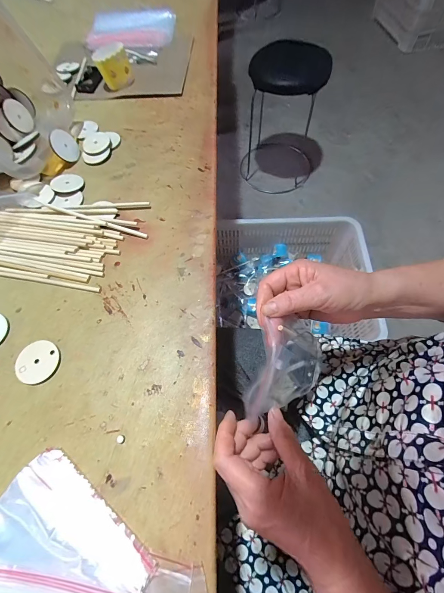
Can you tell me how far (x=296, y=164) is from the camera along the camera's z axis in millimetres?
1389

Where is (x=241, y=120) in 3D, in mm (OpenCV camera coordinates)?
(96, -864, 1374)

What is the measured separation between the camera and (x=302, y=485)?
0.232m

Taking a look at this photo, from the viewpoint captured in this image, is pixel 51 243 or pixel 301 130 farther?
pixel 301 130

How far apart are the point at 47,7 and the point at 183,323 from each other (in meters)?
0.707

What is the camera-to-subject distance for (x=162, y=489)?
0.784 feet

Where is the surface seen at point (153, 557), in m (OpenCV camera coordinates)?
(-0.054, 0.203, 0.218)

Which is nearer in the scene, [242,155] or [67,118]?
[67,118]

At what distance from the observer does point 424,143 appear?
1409 millimetres

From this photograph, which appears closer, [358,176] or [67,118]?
[67,118]

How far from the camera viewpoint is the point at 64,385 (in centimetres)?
28.0

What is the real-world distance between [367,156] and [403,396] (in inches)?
57.42

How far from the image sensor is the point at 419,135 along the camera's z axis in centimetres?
139.5

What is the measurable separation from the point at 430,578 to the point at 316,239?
2.914 feet

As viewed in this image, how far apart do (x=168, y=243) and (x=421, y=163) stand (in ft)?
5.395

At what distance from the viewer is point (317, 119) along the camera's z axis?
53.96 inches

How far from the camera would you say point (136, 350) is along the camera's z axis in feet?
0.967

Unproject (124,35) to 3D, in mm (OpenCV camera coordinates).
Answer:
(-171, -456, 488)

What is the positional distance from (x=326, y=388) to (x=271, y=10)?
5.727 feet

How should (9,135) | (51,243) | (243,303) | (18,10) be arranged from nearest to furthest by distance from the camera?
1. (51,243)
2. (9,135)
3. (18,10)
4. (243,303)

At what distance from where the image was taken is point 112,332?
303mm

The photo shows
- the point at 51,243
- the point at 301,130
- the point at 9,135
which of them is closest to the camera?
the point at 51,243

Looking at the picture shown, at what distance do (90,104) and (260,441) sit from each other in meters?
0.551
